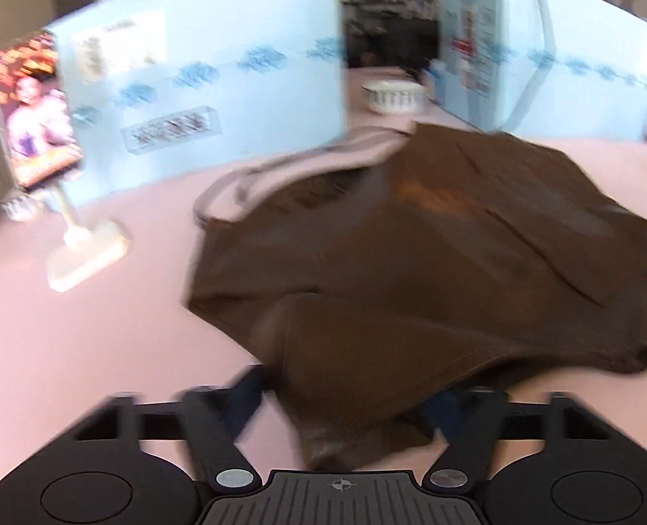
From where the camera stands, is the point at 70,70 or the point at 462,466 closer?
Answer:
I'd say the point at 462,466.
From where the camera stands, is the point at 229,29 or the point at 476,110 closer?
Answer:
I'd say the point at 229,29.
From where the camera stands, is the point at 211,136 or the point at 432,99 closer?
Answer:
I'd say the point at 211,136.
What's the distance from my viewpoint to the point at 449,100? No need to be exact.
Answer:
The camera is 59 centimeters from the point at 449,100.
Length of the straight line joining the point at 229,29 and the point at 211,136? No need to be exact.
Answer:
It comes to 15 centimeters.
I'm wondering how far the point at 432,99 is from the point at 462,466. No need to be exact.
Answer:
That's roughly 72 centimeters.
